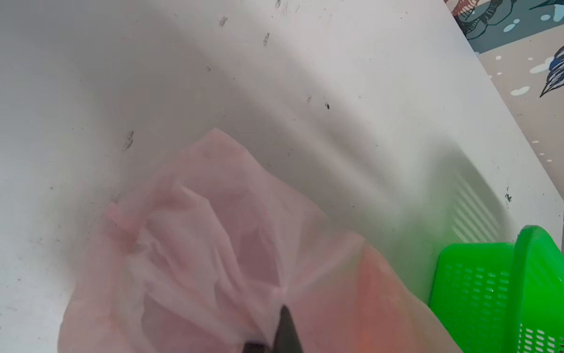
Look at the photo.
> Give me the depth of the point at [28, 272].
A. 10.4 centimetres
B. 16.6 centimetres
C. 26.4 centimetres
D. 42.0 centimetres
B
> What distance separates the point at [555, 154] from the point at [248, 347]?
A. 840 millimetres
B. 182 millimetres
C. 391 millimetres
A
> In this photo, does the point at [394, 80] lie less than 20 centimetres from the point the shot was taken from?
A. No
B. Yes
A
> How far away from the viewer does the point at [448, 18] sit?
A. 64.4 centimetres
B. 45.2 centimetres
B
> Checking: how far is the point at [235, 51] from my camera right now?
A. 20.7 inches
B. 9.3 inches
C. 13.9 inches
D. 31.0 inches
B
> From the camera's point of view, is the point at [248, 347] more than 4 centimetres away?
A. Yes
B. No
A
